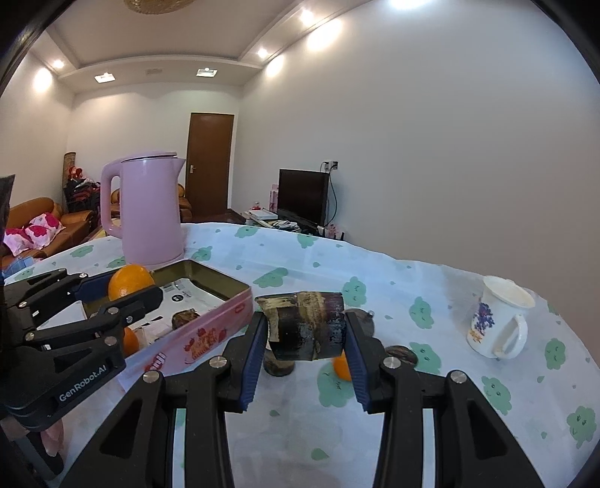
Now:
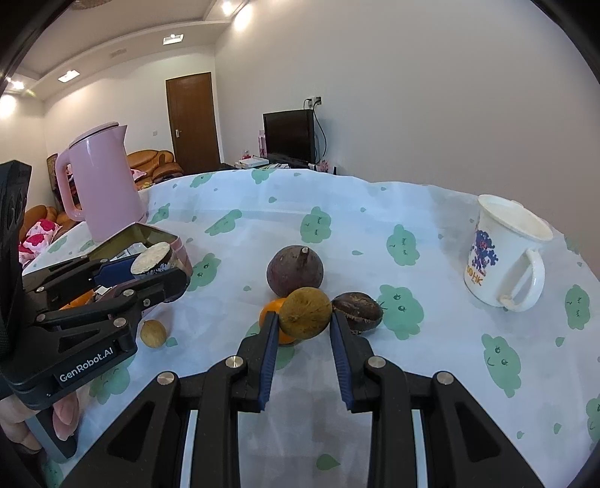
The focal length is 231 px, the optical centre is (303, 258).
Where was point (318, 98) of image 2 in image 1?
[335, 162]
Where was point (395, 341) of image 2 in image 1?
hidden
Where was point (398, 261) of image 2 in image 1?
[419, 325]
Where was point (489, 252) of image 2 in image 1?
[488, 318]
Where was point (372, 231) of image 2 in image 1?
[398, 300]
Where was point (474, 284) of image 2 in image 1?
[474, 342]
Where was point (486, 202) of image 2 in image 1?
[487, 281]
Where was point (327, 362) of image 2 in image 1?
hidden
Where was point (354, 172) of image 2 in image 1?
[361, 240]
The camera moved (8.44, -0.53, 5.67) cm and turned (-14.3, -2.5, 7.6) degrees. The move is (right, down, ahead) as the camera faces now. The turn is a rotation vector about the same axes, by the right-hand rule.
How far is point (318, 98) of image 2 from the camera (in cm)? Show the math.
Same point in image 1: (335, 162)
Lens distortion: too large to triangulate
Depth ≈ 147.4 cm
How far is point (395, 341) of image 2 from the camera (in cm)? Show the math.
Same point in image 1: hidden, so can't triangulate
Depth ≈ 16.8 cm
